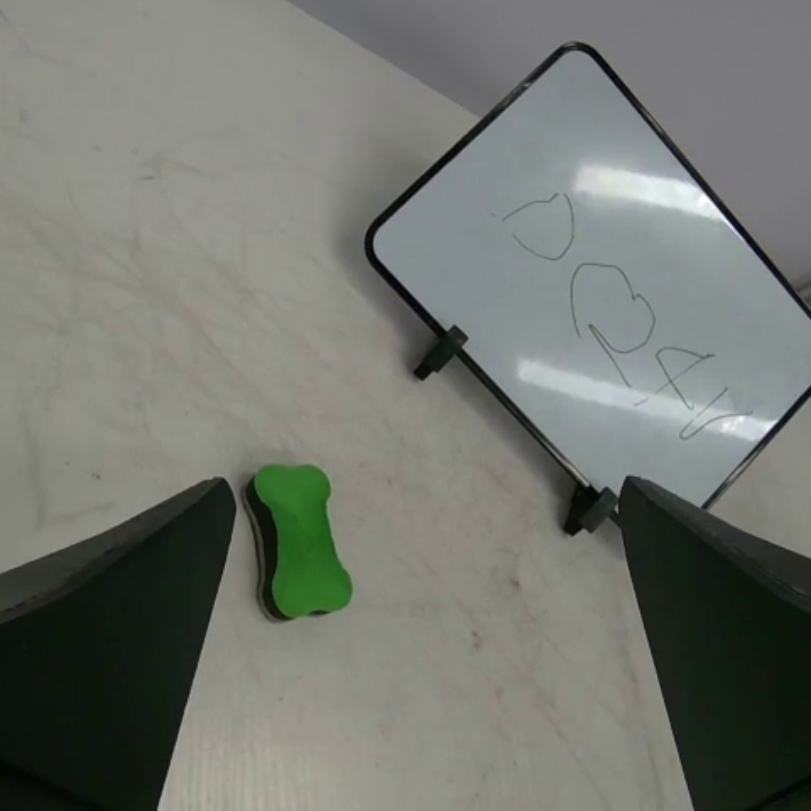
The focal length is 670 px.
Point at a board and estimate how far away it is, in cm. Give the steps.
Pixel: (627, 320)
Edges: (464, 136), (757, 450)
Size in pixels = sqrt((757 - 464)^2 + (450 - 136)^2) = 429 px
Real size ≈ 29.2 cm
Depth = focal length * real size / size in pixels = 670 * 29.2 / 429 = 45.6 cm
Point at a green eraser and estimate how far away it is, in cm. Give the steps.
Pixel: (304, 582)
Edges: (285, 466), (309, 613)
Size in pixels = sqrt((309 - 285)^2 + (613 - 466)^2) = 149 px
Real size ≈ 6.9 cm
Depth = focal length * real size / size in pixels = 670 * 6.9 / 149 = 31.0 cm
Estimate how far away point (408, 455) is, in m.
0.392
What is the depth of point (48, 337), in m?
0.293
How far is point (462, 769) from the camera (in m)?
0.323
